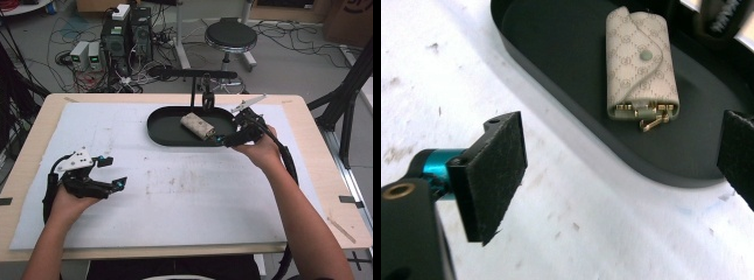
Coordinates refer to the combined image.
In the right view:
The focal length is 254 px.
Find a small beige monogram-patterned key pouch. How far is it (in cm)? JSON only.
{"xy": [642, 64], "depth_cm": 21.1}
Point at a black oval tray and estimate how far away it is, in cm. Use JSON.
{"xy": [709, 158], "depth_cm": 21.3}
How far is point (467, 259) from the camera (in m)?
0.174
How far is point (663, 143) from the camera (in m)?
0.217
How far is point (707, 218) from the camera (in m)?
0.196
